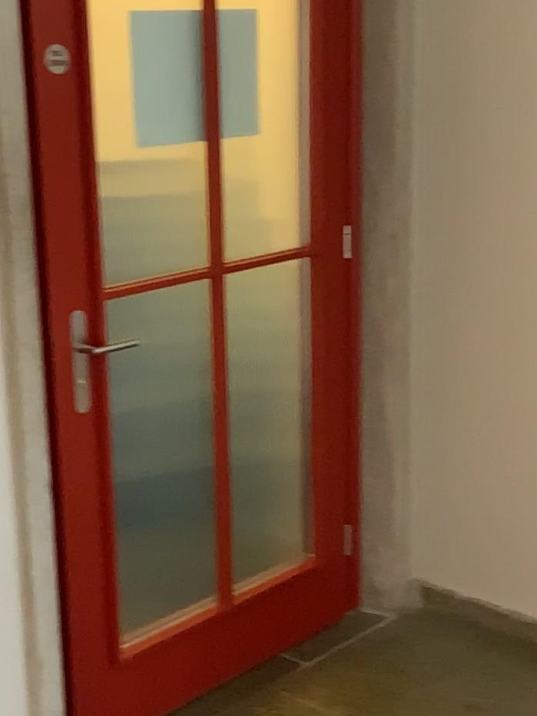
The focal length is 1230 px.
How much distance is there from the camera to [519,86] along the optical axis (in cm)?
316

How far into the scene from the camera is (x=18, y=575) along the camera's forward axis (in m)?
2.55

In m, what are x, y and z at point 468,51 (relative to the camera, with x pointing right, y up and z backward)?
(0.52, 0.80, -3.24)

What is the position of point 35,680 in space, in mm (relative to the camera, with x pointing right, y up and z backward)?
(-501, -694, -2612)

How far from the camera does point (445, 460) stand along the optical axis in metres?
3.54

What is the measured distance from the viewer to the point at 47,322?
2.58 m

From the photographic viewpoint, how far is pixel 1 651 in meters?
2.56

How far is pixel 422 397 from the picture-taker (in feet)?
11.6

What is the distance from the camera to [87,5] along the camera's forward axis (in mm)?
2587

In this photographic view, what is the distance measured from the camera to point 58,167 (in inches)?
101

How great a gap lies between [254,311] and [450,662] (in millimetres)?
1078

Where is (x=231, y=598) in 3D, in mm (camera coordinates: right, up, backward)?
(-98, -634, -3220)

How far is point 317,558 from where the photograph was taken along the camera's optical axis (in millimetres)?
3485
